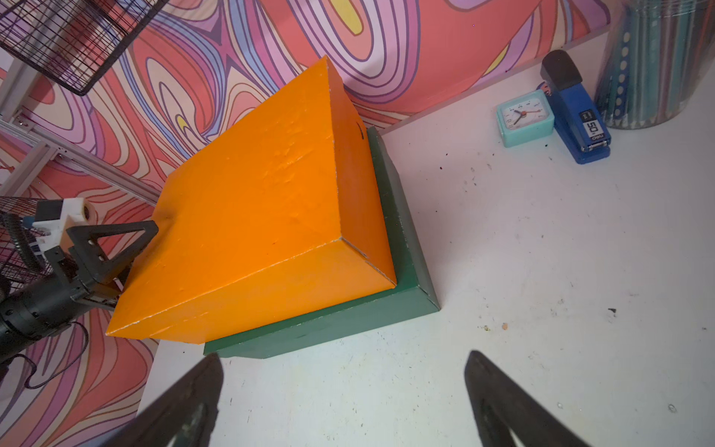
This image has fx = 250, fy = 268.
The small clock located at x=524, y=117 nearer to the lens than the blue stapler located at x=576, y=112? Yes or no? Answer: No
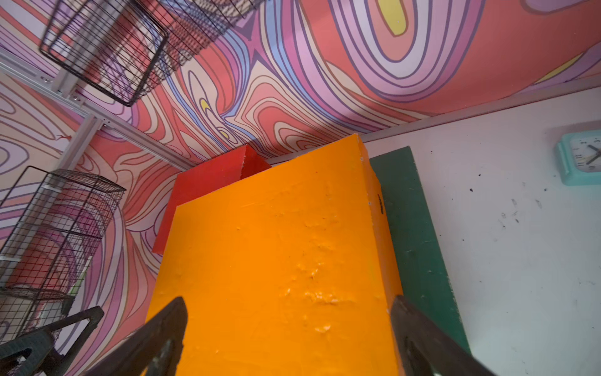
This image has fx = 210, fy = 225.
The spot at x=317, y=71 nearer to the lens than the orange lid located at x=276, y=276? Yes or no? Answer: No
